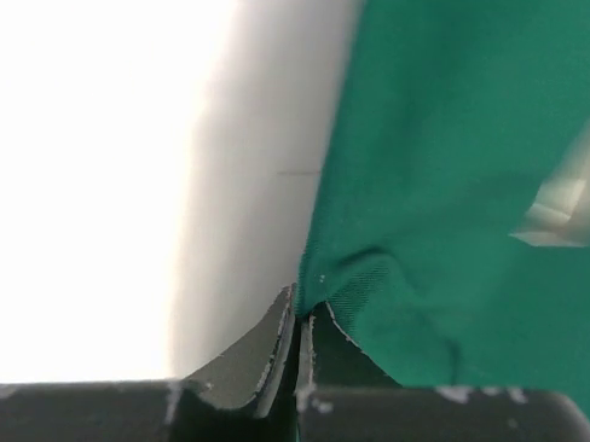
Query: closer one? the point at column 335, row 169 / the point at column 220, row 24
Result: Closer: the point at column 335, row 169
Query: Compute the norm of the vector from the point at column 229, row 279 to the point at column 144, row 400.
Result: I get 0.247 meters.
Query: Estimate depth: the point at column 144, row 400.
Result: I'd estimate 0.033 meters.
